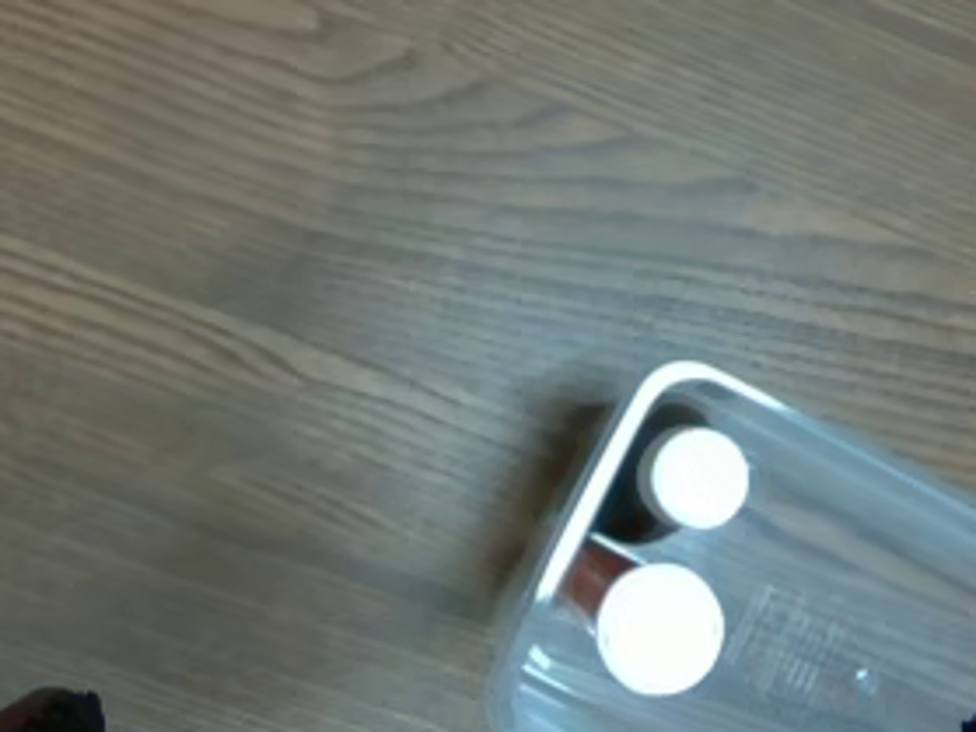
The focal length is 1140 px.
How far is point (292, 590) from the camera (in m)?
0.423
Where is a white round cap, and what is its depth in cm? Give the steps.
Pixel: (655, 628)
Edges: (659, 565), (659, 695)
Size in pixels = 695 - 565 = 130 px
Actual size ~ 3.4 cm
Distance from the camera = focal length * actual size / size in pixels = 1140 * 3.4 / 130 = 29.8 cm
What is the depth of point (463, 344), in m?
0.439
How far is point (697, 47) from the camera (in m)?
0.461
